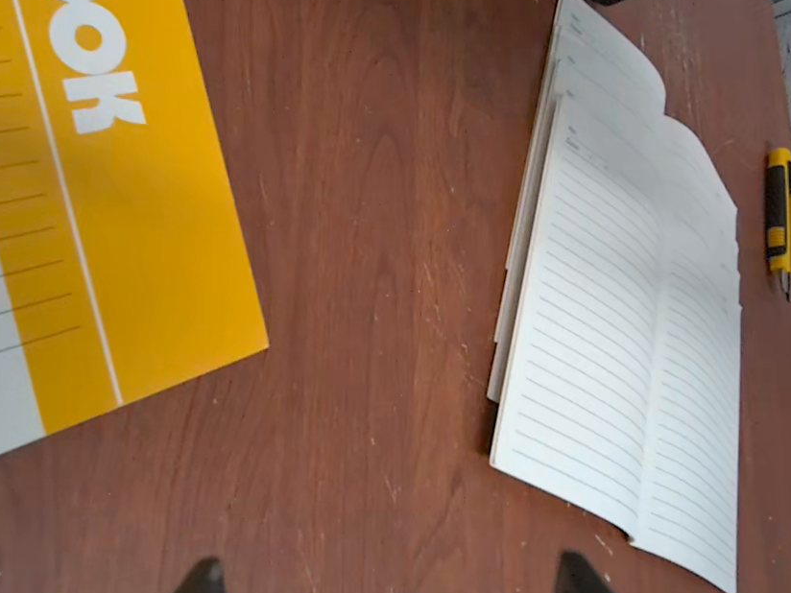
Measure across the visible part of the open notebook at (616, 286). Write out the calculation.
Physical span ≈ 29.5 cm
Edges: (612, 523), (621, 32)
Apparent span = √((621 − 612)² + (523 − 32)²) = 491 px
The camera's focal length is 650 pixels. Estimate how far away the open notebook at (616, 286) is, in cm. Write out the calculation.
Distance = focal length × physical span ÷ apparent span = 650 × 29.5 ÷ 491 = 39.1 cm
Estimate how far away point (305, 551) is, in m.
0.230
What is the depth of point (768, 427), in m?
0.534
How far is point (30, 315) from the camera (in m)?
0.182
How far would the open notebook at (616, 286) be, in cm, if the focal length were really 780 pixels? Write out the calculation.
Distance = focal length × physical span ÷ apparent span = 780 × 29.5 ÷ 491 = 46.9 cm
